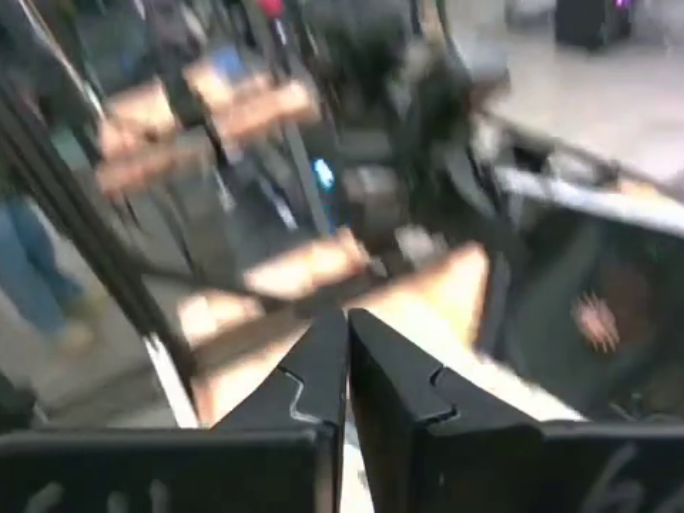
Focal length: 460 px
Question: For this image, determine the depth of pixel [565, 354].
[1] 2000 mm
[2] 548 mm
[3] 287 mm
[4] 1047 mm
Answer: [3]

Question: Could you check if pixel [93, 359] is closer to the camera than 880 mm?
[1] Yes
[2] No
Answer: [2]

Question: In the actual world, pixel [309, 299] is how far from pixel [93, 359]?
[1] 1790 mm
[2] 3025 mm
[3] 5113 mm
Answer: [1]

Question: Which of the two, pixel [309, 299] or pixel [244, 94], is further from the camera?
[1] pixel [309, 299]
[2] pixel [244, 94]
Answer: [2]

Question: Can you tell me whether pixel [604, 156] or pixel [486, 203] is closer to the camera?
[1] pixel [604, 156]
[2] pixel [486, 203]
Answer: [2]

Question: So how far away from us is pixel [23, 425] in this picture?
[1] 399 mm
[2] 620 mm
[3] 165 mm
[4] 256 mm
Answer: [2]

